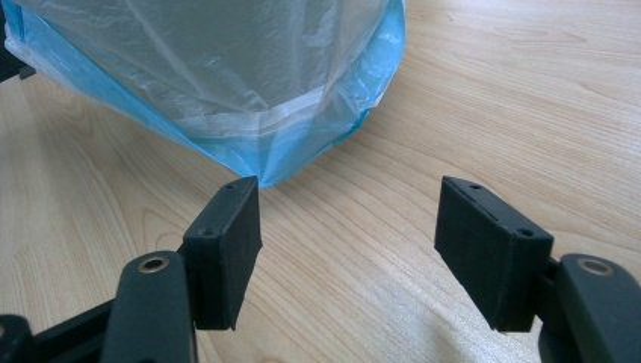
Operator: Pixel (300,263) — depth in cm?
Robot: 15.6 centimeters
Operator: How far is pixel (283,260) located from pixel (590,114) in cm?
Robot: 18.0 centimeters
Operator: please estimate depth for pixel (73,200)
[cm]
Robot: 23.4 centimeters
